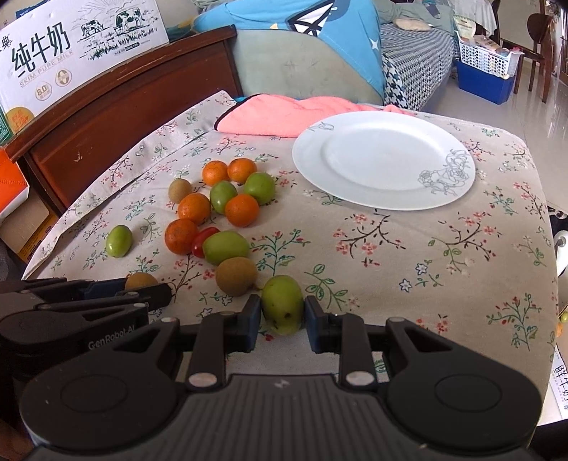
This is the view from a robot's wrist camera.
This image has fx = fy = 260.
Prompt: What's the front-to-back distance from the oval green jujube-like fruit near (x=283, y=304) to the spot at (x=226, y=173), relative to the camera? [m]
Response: About 0.157 m.

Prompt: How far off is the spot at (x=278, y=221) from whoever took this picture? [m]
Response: Depth: 0.236 m.

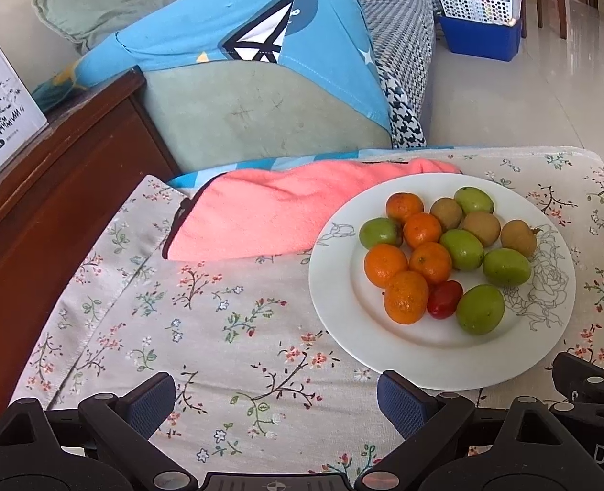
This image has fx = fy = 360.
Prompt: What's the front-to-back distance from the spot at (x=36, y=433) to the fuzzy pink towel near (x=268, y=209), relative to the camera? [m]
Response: About 0.272 m.

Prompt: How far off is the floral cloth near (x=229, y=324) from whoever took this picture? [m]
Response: Depth: 0.278 m.

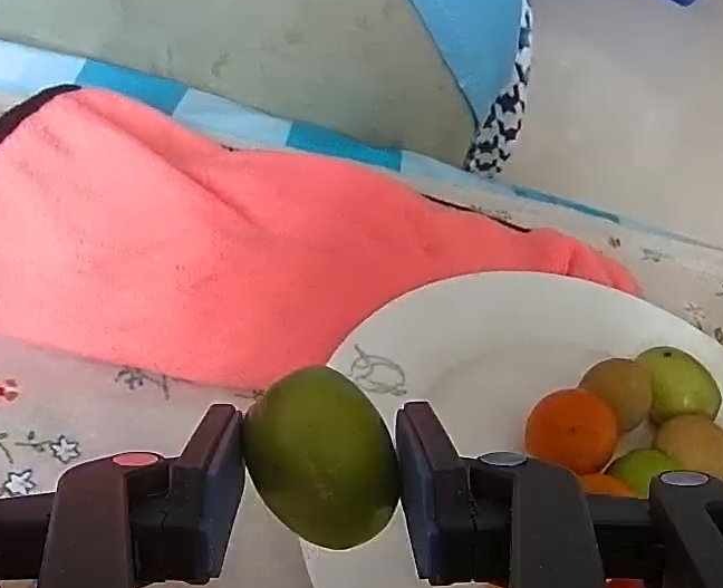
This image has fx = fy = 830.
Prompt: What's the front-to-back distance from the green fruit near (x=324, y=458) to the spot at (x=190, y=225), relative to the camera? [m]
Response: About 0.148 m.

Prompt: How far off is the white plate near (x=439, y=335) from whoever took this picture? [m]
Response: Depth: 0.292 m.

